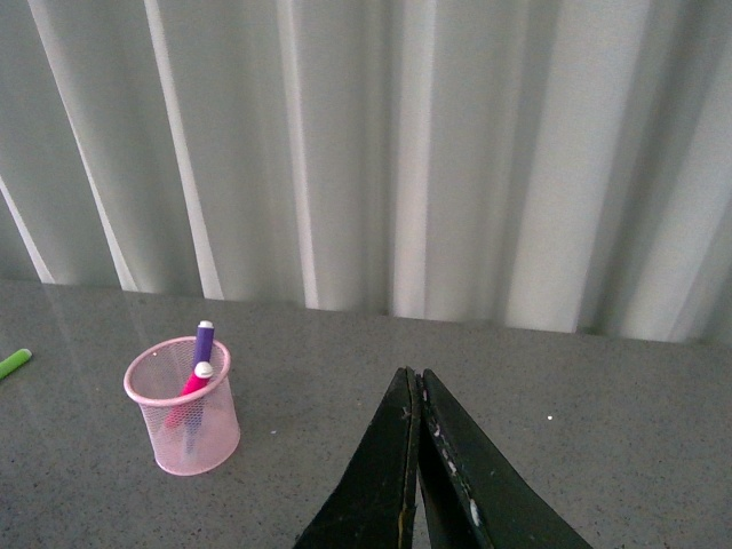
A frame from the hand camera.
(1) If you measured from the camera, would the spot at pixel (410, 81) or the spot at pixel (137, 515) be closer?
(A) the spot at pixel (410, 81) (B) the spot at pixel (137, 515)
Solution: (B)
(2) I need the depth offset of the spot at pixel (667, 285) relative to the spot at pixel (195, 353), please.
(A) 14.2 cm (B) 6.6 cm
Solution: (A)
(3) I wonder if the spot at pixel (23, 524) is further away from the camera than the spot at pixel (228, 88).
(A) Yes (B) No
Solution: (B)
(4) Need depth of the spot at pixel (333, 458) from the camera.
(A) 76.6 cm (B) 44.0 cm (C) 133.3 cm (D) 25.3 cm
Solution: (B)
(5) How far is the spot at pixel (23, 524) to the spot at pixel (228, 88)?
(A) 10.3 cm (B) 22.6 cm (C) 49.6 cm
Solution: (C)
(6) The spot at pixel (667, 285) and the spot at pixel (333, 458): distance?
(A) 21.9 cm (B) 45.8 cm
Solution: (B)
